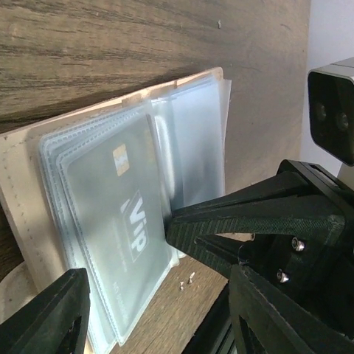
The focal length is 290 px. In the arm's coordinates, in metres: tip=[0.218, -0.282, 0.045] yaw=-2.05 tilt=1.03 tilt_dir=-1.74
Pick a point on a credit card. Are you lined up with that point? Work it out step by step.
Credit card: pixel (129, 221)
Spot straight below the gripper: (99, 265)
Offset right in the picture ≈ 0.019 m
Offset up in the picture ≈ 0.012 m
Picture right, in the arm's axes = (cos(yaw), sin(yaw)) = (cos(-2.05), sin(-2.05)) = (-0.461, -0.887)
Picture up, in the arm's axes = (-sin(yaw), cos(yaw)) = (0.887, -0.461)
Move = offset right × picture right + offset up × picture up = 0.019 × (-0.461, -0.887) + 0.012 × (0.887, -0.461) = (0.002, -0.022) m
New position = tip + move = (0.218, -0.282) + (0.002, -0.022) = (0.220, -0.304) m
Length of the move = √(0.002² + (-0.022)²) = 0.022 m
Lined up (within 0.02 m)? 0.022 ≥ 0.02, so no
